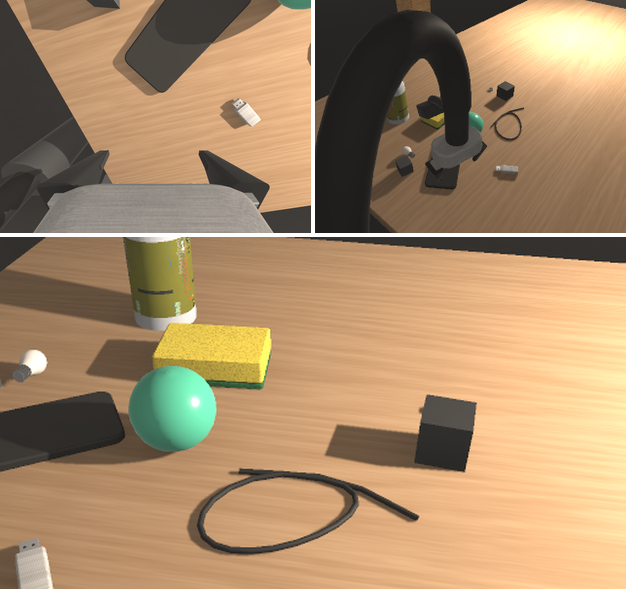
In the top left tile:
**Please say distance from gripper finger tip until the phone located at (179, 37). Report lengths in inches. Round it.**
5 inches

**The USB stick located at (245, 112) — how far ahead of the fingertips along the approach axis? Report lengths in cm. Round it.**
9 centimeters

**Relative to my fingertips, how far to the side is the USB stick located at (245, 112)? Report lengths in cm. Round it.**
14 centimeters to the right

